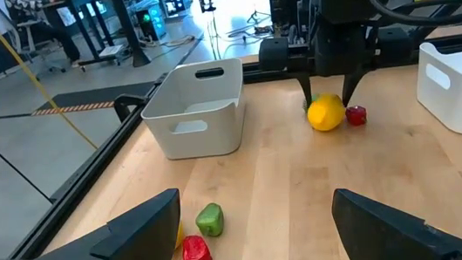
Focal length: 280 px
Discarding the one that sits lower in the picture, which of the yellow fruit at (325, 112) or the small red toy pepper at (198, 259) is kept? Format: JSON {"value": "the yellow fruit"}
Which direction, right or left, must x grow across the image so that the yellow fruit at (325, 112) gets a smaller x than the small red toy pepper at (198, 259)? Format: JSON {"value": "left"}
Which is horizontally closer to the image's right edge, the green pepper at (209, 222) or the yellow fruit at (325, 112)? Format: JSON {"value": "the yellow fruit"}
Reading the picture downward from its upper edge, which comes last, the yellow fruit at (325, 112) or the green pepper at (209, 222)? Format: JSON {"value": "the green pepper"}
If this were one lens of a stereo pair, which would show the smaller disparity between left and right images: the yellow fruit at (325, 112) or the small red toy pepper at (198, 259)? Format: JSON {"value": "the yellow fruit"}
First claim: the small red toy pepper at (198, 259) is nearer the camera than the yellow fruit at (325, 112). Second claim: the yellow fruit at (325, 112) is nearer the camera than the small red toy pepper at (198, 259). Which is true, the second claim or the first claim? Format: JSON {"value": "the first claim"}
